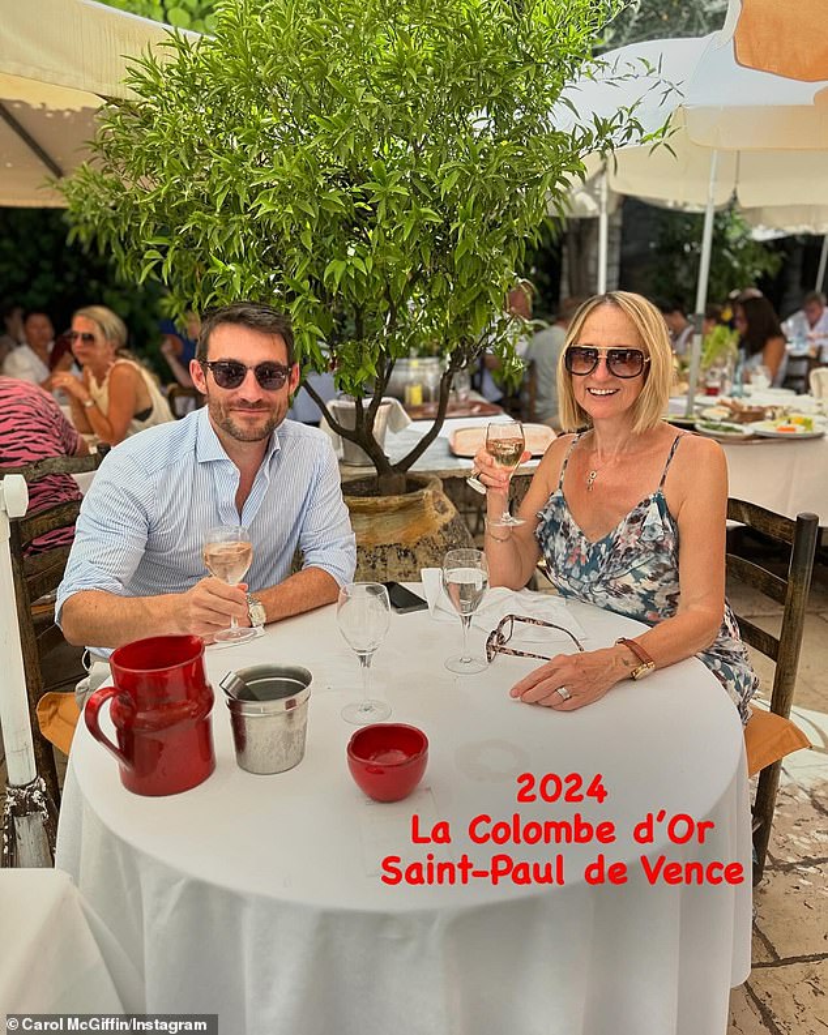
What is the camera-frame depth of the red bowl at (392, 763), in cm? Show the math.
Opposite edges: (346, 759), (428, 759)
Actual span parallel to the image plane ≈ 12.7 cm
Span in the image = 428 - 346 = 82 px
Focal length ≈ 810 px
Depth = focal length · actual span / span in the image = 810 · 12.7 / 82 = 125.5 cm
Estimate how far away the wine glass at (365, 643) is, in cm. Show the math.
Opposite edges: (363, 582), (363, 725)
Actual span parallel to the image plane ≈ 26.7 cm
Span in the image = 725 - 582 = 143 px
Depth = focal length · actual span / span in the image = 810 · 26.7 / 143 = 151.2 cm
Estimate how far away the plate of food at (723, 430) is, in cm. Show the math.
Opposite edges: (695, 429), (752, 433)
Actual span parallel to the image plane ≈ 31.5 cm
Span in the image = √((752 - 695)² + (433 - 429)²) = 57 px
Depth = focal length · actual span / span in the image = 810 · 31.5 / 57 = 447.6 cm
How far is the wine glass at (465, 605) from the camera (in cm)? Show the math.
Opposite edges: (464, 548), (464, 674)
Actual span parallel to the image plane ≈ 26.4 cm
Span in the image = 674 - 548 = 126 px
Depth = focal length · actual span / span in the image = 810 · 26.4 / 126 = 169.7 cm
